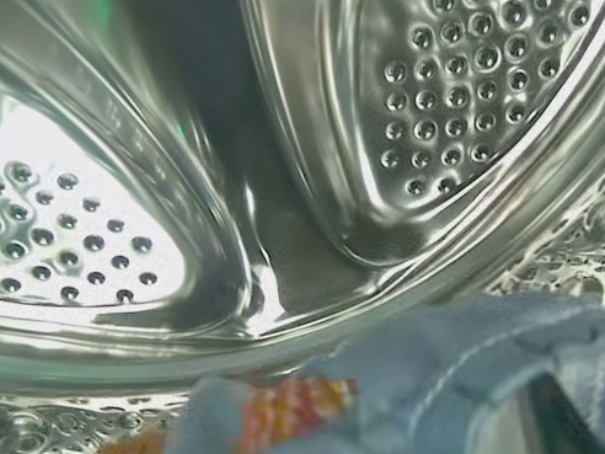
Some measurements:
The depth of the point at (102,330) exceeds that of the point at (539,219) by 0.052 meters.
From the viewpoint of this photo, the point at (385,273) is 0.333 meters away.
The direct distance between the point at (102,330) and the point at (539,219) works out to 0.238 meters.
